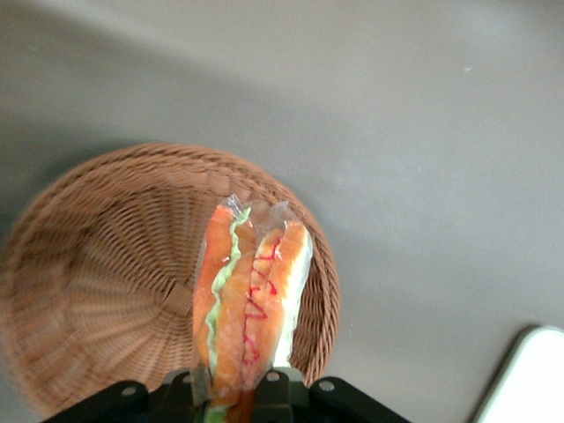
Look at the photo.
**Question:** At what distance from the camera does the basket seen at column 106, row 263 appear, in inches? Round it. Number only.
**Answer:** 12

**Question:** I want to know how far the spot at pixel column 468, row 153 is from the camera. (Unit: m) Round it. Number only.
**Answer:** 0.36

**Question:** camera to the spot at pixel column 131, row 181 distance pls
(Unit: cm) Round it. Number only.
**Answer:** 29

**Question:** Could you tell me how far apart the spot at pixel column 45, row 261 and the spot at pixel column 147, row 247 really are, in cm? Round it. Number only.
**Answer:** 8

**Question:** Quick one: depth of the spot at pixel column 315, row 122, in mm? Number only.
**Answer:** 333

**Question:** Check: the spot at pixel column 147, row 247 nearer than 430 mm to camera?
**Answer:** Yes

